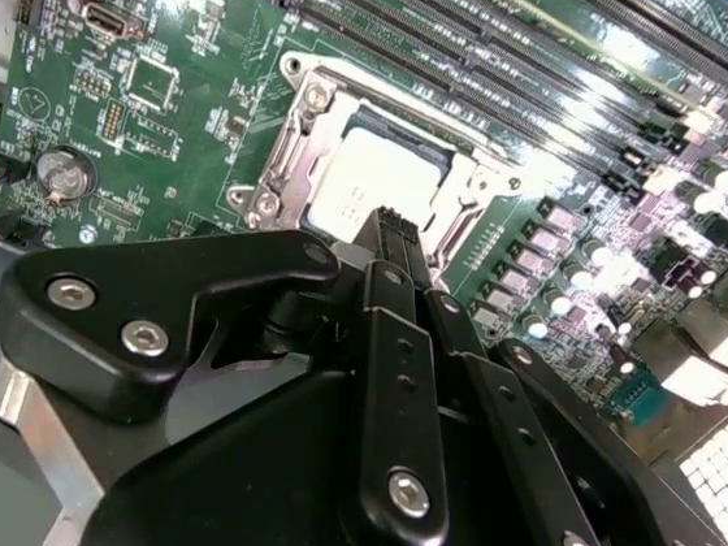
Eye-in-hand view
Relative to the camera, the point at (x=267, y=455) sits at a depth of 6.8 cm.
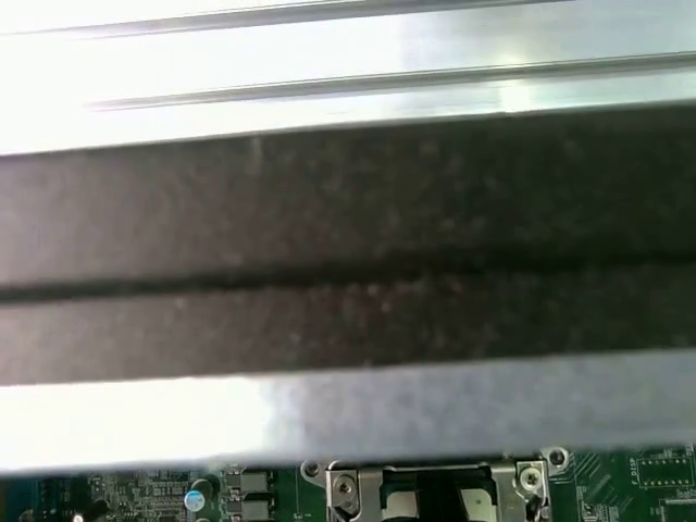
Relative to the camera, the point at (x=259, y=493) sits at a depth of 16.2 cm.
